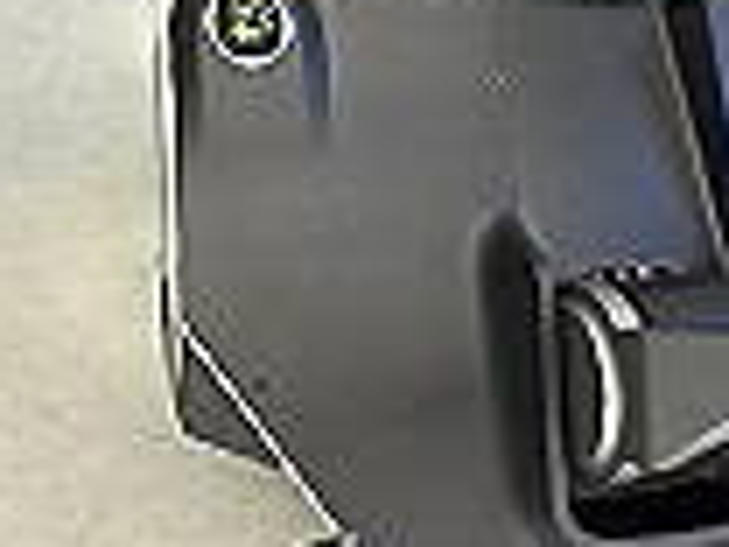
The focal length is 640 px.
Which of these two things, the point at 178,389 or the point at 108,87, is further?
the point at 108,87

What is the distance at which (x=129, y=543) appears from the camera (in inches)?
27.83

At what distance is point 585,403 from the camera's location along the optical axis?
37.1 cm

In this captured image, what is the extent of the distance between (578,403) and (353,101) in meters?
0.251

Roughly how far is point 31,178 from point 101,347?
0.187 m

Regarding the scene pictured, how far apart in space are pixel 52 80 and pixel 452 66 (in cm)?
45.8

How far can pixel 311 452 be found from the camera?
15.86 inches

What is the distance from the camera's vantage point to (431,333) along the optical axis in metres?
0.420

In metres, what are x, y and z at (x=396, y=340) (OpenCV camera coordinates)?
(0.022, 0.044, 0.418)

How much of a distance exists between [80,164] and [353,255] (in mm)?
412

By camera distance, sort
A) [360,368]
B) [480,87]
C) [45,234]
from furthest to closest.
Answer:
[45,234]
[480,87]
[360,368]

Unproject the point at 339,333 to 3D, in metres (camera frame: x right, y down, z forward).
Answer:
(-0.015, 0.039, 0.418)

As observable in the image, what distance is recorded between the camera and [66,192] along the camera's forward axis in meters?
0.705

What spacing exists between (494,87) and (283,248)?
193 mm

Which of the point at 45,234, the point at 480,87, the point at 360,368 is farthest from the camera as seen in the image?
the point at 45,234

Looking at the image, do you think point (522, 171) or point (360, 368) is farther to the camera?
point (522, 171)

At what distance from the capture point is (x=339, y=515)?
1.302 feet

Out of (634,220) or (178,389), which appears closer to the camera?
(178,389)

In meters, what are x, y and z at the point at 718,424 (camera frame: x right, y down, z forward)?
(0.184, 0.079, 0.311)

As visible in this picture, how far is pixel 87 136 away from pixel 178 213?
1.135ft

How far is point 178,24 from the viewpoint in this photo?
43.7 cm

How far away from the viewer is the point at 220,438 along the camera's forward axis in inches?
17.46

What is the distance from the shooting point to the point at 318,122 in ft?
1.446
